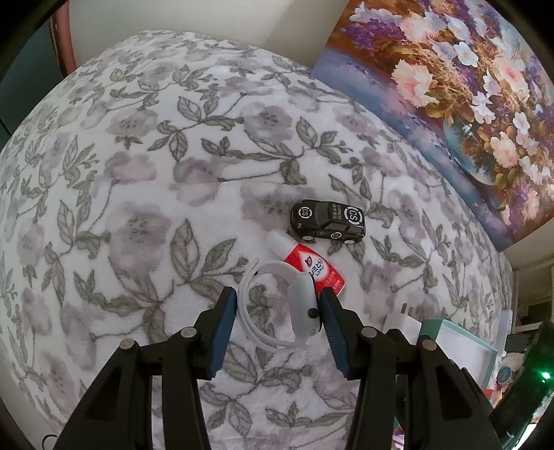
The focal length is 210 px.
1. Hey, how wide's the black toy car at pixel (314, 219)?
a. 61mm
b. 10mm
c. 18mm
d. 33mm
d
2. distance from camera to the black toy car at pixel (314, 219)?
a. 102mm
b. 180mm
b
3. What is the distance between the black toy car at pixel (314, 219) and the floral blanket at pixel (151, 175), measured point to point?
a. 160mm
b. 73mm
a
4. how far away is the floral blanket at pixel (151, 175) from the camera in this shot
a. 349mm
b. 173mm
b
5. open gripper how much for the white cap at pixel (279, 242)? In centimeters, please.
1.9cm
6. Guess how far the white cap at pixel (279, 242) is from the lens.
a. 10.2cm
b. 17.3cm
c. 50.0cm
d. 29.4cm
b
